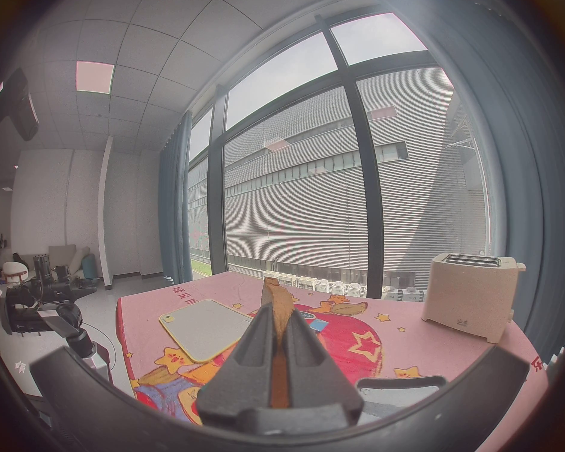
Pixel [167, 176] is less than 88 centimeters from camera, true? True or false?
False
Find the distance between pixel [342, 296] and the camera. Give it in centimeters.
48.3 centimeters
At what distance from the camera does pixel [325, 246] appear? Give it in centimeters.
91.2 centimeters
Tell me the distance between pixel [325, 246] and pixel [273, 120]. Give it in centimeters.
104.8 centimeters
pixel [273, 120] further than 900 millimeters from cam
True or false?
True
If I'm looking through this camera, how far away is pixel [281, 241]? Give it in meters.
1.115 meters
